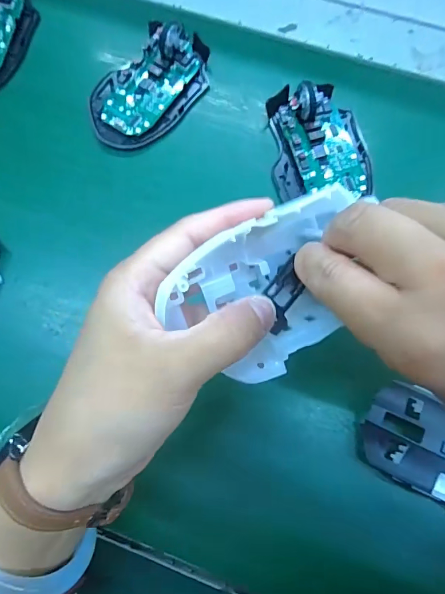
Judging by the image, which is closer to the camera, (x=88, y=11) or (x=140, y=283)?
(x=140, y=283)

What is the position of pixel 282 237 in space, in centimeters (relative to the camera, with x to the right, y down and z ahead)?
(3.0, -3.0, 19.5)

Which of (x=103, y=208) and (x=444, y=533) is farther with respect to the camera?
(x=103, y=208)

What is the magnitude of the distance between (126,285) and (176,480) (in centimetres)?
15.6

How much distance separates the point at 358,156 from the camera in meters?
0.306

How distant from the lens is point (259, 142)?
33.2cm

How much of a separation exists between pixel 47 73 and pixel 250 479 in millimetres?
360

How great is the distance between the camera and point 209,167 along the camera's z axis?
0.331 meters

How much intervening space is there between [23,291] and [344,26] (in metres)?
0.347

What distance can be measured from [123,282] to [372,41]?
32.1cm

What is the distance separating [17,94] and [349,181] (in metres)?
0.282

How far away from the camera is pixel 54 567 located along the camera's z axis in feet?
0.586

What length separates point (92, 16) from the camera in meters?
0.348

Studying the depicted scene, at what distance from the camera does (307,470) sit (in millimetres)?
264

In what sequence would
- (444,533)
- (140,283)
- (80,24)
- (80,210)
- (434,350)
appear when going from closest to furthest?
(434,350), (140,283), (444,533), (80,210), (80,24)

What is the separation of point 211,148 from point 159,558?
0.303 metres

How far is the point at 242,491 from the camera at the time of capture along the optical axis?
261mm

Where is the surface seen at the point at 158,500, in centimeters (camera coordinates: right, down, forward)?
(-4.1, 13.2, 25.6)

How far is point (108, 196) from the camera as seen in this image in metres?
0.317

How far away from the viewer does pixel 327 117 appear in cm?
31.3

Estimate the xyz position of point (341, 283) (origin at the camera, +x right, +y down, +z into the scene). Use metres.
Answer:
(0.041, -0.005, 0.135)

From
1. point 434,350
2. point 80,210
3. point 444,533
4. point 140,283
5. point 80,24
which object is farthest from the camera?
point 80,24

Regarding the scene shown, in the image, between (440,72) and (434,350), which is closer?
(434,350)
